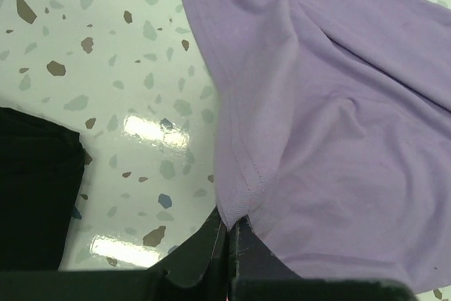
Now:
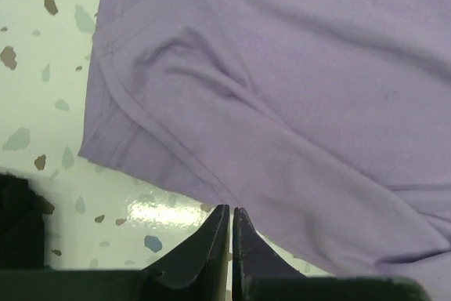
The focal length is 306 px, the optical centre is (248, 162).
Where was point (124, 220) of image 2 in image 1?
[146, 178]
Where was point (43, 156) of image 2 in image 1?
[93, 118]
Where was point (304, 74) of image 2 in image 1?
[296, 95]
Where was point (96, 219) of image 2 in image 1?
[123, 174]
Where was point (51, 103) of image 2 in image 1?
[110, 81]
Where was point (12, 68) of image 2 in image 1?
[88, 52]
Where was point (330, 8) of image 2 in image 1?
[318, 56]
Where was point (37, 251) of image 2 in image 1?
[75, 187]
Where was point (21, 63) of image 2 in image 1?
[95, 50]
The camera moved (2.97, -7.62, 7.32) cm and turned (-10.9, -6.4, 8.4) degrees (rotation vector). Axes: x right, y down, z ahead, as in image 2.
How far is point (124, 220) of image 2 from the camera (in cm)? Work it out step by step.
Same point in image 1: (146, 178)
Lens distortion: small
With the camera's turn undone = (146, 178) rotated by (10.9, 6.4, -8.4) degrees = (182, 132)
Parallax in y = 132 - 220 = -88 px
Pixels from centre = 132 - 162 = -30 px
Depth = (focal length * move down - pixels from centre * move ahead) / parallax = (306 * (-7.62) - (-30) * 7.32) / (-88) = (-2331.72 - (-219.6)) / (-88) = -2112.12 / (-88) = 24.0 cm
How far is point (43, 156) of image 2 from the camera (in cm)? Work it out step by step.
Same point in image 1: (93, 118)
Lens distortion: small
With the camera's turn undone = (93, 118) rotated by (10.9, 6.4, -8.4) degrees = (120, 81)
Parallax in x = 120 - 43 = 77 px
Pixels from centre = 120 - 248 = -128 px
Depth = (focal length * move right - pixels from centre * move ahead) / parallax = (306 * 2.97 - (-128) * 7.32) / 77 = (908.82 - (-936.96)) / 77 = 1845.78 / 77 = 24.0 cm
